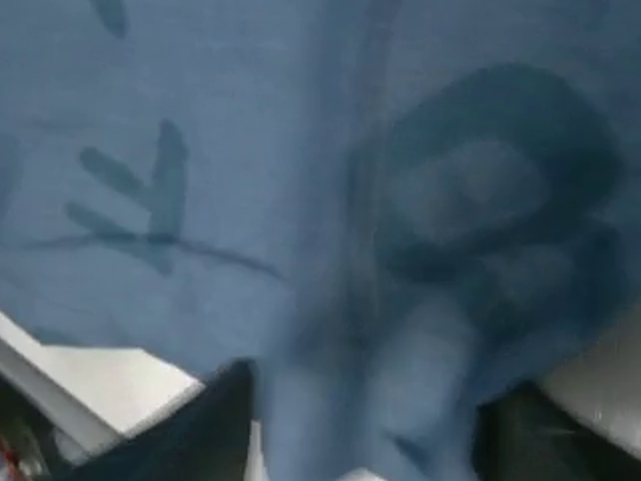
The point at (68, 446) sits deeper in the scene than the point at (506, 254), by 275mm.
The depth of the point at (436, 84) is 110mm.
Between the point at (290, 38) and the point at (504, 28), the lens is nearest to the point at (504, 28).
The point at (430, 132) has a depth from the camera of 114mm.
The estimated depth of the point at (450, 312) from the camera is 127mm.
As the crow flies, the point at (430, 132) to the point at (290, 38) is 29mm.
